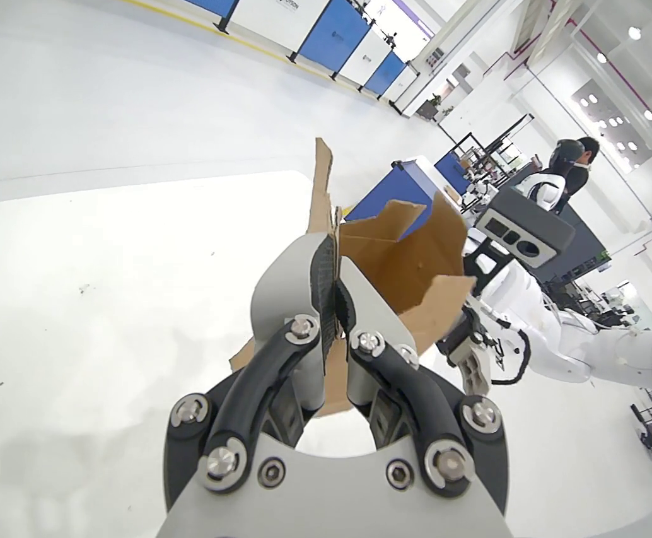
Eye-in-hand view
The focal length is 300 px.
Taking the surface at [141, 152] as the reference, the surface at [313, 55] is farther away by 9.8 ft.
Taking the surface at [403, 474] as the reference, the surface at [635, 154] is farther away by 17.4 ft.
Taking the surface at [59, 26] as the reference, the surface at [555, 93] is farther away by 13.7 ft.
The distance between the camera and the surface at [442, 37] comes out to 17.4 ft.
